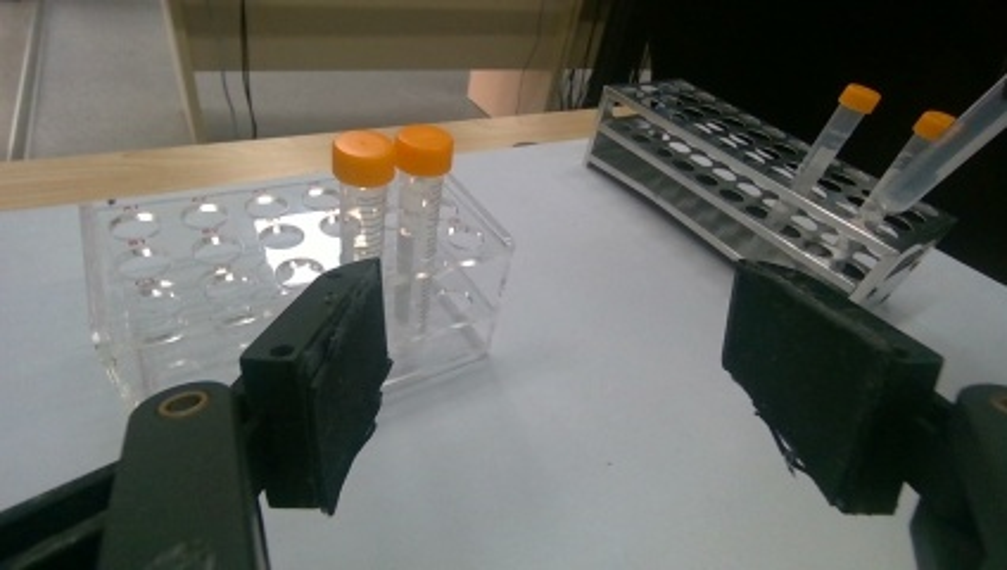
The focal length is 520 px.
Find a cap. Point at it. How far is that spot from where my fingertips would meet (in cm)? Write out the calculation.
Where the fingertips would meet: at (548, 294), depth ≈ 11.2 cm
Cap: at (362, 148), depth ≈ 16.9 cm
Forward = object depth - fingertip depth = 16.9 - 11.2 = 5.7 cm
Right of the fingertips ≈ -5.6 cm
Down from the fingertips ≈ -4.7 cm
Distance = √(forward² + right² + down²) = √(5.7² + (-5.6)² + (-4.7)²) = 9.3 cm
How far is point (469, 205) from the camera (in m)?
0.247
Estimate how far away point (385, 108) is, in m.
2.155
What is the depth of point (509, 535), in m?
0.204
